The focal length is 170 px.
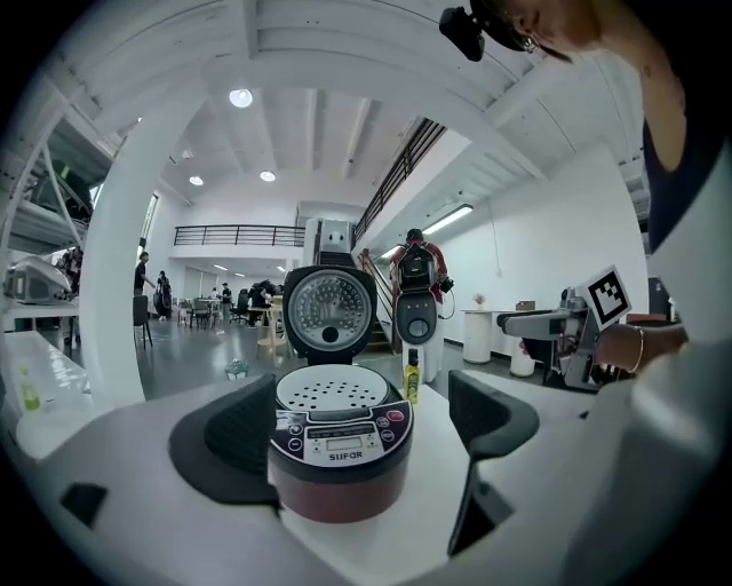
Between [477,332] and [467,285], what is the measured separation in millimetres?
1030

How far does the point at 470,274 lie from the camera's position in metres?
2.76

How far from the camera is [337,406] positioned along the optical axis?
317 mm

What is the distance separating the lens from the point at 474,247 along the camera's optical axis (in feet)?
8.85

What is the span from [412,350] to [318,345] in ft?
1.06

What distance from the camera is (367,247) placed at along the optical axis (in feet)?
15.52

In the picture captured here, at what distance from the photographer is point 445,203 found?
8.698 feet

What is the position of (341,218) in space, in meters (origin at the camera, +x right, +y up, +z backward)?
(-0.990, 2.893, -6.459)

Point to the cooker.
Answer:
(340,448)

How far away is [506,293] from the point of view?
210.6 cm

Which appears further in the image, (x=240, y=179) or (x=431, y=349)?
(x=240, y=179)

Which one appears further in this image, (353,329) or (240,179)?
(240,179)

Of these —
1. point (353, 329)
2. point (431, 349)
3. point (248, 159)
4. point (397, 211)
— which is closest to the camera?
point (353, 329)

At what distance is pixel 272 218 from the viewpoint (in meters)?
5.42

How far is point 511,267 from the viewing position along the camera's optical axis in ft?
6.65

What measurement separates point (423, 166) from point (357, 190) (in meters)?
4.89

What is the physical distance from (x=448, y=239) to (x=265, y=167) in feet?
20.12

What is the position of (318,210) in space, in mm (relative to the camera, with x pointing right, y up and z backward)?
(-1832, 3110, -6112)
